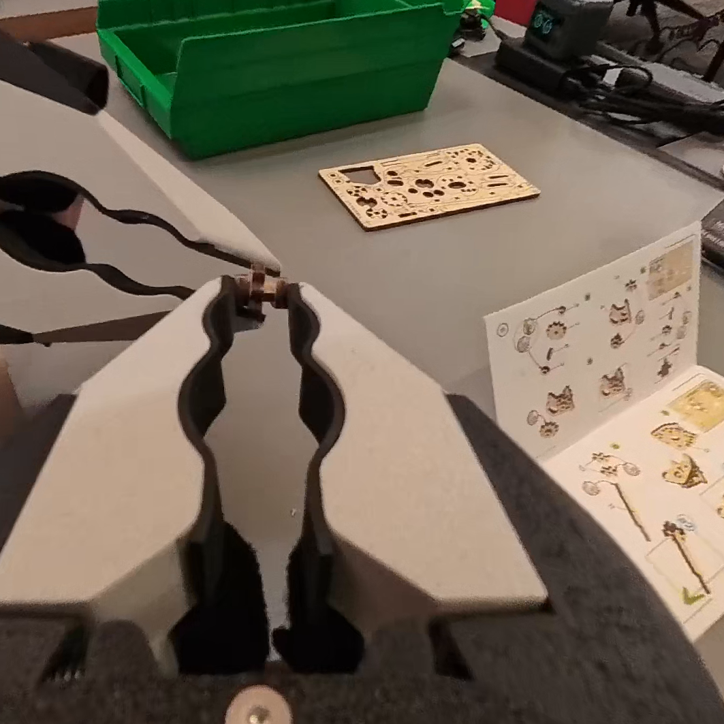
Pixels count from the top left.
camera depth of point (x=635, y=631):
6.8 cm
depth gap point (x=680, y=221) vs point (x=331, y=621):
26.0 cm
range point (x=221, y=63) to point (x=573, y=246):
30.1 cm
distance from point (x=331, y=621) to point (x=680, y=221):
43.1 cm
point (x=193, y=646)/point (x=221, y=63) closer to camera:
Point (x=193, y=646)
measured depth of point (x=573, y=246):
44.6 cm
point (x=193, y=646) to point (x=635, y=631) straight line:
19.6 cm
